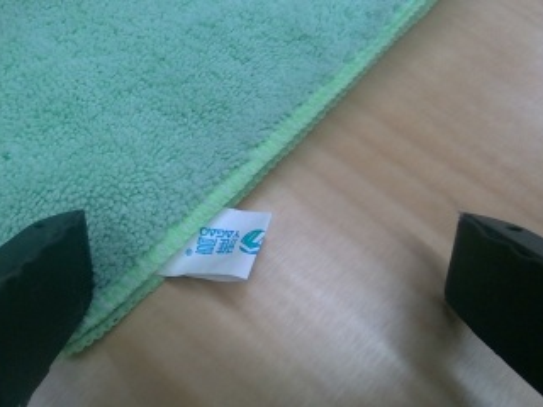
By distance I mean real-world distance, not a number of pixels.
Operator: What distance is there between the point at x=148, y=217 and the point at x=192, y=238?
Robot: 0.013 m
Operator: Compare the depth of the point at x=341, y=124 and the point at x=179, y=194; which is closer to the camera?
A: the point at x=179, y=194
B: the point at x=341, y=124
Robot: A
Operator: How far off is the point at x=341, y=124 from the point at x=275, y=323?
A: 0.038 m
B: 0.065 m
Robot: B
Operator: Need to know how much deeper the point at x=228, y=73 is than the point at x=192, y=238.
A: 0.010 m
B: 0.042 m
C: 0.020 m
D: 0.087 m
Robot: C
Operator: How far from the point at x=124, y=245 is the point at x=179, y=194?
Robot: 0.018 m
